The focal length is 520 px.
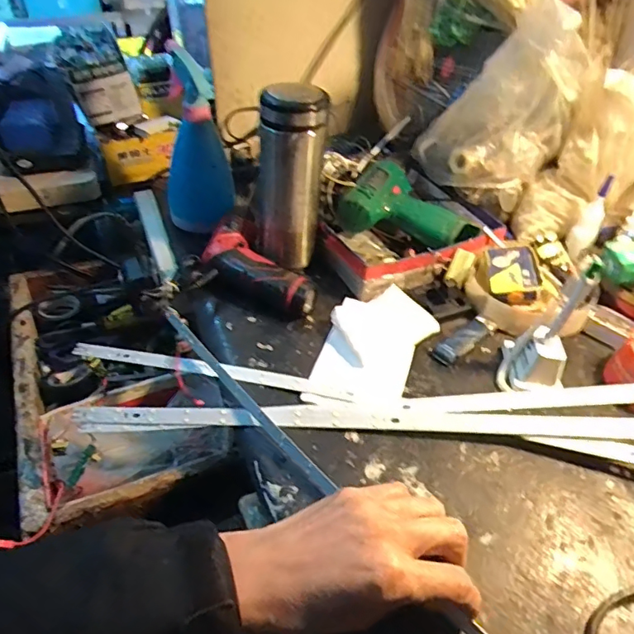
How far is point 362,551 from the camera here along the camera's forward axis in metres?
0.30

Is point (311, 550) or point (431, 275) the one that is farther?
point (431, 275)

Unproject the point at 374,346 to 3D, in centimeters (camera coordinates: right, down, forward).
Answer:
(5.6, 3.0, 51.5)

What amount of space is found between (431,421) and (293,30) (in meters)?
0.56

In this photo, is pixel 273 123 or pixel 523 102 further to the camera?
pixel 523 102

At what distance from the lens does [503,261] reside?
0.58 m

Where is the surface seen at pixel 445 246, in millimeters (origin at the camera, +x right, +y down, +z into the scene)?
(143, -78, 577)

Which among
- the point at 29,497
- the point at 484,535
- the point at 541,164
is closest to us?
the point at 484,535

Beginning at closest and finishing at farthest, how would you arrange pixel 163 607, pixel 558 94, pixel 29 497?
pixel 163 607 < pixel 29 497 < pixel 558 94

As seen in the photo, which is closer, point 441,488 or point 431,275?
point 441,488

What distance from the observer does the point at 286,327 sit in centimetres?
55.1

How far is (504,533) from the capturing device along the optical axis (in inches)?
15.35

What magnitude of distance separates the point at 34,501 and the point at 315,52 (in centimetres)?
65.8

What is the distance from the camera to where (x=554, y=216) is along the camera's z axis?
0.61 m

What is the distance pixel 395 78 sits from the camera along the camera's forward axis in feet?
2.44

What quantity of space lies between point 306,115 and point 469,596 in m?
0.43

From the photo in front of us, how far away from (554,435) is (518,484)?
60mm

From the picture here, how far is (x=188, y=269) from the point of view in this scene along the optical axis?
581mm

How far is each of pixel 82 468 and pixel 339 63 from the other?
64.0cm

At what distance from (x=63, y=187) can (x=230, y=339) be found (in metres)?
0.38

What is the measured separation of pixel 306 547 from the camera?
0.31 m

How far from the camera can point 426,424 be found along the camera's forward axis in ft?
1.48

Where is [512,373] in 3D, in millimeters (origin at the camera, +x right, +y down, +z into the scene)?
(187, 54, 501)
